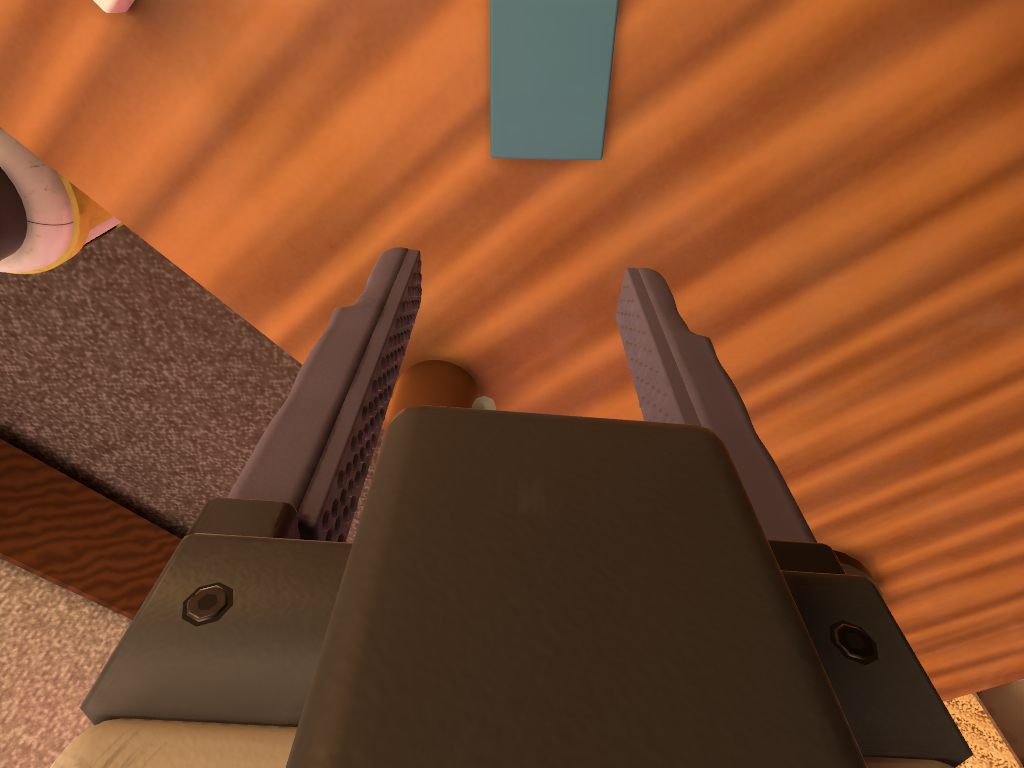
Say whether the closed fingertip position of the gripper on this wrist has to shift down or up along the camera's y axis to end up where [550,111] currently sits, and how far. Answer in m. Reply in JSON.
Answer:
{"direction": "up", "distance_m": 0.098}

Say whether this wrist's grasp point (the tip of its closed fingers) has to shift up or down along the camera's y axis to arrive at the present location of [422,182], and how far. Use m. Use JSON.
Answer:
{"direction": "up", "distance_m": 0.073}

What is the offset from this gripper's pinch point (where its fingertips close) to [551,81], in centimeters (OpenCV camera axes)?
(1.5, -10.8, 8.8)

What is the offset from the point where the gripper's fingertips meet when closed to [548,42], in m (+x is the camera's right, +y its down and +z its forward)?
(0.013, -0.120, 0.079)

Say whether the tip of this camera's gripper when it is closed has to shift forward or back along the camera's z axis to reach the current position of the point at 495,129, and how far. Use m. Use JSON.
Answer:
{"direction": "forward", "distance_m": 0.100}

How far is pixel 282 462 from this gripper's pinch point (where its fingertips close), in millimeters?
97

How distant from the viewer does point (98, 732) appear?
47mm

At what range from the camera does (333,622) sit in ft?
0.113

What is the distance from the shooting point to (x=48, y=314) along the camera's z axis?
3.901ft

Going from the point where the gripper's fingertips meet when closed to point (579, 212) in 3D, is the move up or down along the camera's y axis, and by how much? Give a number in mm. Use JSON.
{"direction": "up", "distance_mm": 60}

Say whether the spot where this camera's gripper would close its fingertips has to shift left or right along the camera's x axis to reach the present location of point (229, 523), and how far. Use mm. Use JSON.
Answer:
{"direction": "left", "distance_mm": 40}

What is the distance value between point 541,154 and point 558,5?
0.060 metres

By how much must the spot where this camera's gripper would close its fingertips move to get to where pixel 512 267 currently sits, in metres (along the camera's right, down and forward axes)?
(-0.002, -0.035, 0.144)

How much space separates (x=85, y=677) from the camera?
123.2cm

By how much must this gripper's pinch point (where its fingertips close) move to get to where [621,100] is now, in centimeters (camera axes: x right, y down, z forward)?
(4.8, -10.3, 9.5)

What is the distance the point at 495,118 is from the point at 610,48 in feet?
0.192

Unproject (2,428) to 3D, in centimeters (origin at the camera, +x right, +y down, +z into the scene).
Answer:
(-125.7, 11.0, 137.8)

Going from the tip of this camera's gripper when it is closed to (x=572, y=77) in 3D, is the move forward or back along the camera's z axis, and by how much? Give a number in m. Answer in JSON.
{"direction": "forward", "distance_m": 0.087}

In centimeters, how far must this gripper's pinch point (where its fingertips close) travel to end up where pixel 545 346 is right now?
17.5

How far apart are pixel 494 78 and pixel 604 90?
0.051 metres
